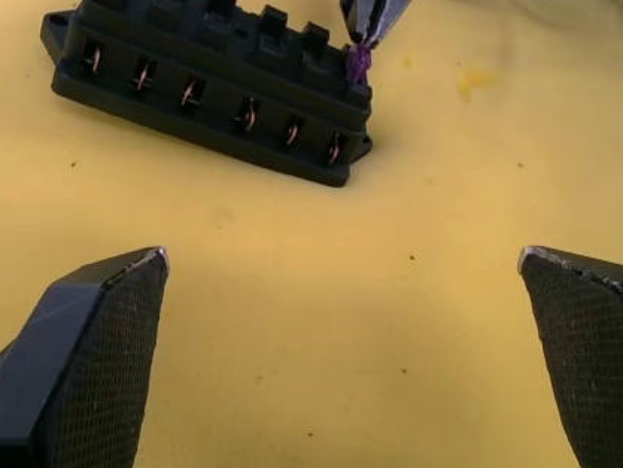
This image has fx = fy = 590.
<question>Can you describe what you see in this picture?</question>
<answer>A long block with a row of slots showing copper-coloured metal rests on a flat surface, with a pointed tool touching a small purple piece at one end and gripper fingers in the lower corners.</answer>
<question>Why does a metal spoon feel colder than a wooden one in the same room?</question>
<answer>Metal conducts heat away from the hand faster than wood does.</answer>
<question>Range to point (96, 325), in millimeters?</question>
<answer>70 millimeters.</answer>
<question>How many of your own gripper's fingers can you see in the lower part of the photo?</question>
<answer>Two fingers</answer>
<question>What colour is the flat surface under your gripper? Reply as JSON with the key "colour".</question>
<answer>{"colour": "yellow"}</answer>
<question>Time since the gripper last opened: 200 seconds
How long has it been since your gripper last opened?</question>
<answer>200 seconds</answer>
<question>How far into the scene is point (397, 415), counting from the camera, in millimeters?</question>
<answer>141 millimeters.</answer>
<question>Is the tiny purple blade fuse at (359, 60) at a shallower depth than point (303, 349)? Answer yes or no.</question>
<answer>No.</answer>
